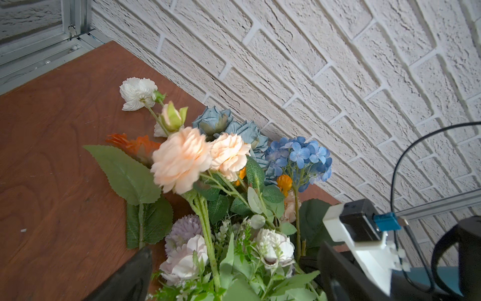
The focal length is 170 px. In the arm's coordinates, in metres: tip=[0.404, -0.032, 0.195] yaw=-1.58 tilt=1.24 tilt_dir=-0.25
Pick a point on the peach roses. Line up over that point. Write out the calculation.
Peach roses: at (182, 158)
Going straight down, the gripper lands at: (163, 281)
Offset right in the picture ≈ -0.030 m (measured in the arm's xy plane; from this camera angle, the point appears right of the landing spot)
Offset up in the picture ≈ 0.083 m
Picture right, in the arm's axes = (cos(yaw), sin(yaw)) = (cos(-1.58), sin(-1.58)) = (-0.009, -1.000)
Picture up, in the arm's axes = (-sin(yaw), cos(yaw)) = (1.000, -0.009)
Move = offset right × picture right + offset up × picture up = -0.030 × (-0.009, -1.000) + 0.083 × (1.000, -0.009) = (0.083, 0.029) m
Target = tip + move = (0.404, -0.032) + (0.083, 0.029) = (0.487, -0.003) m
Length of the move = √(0.083² + 0.029²) = 0.088 m
Lined up before the move (within 0.02 m)? 0.088 ≥ 0.02, so no
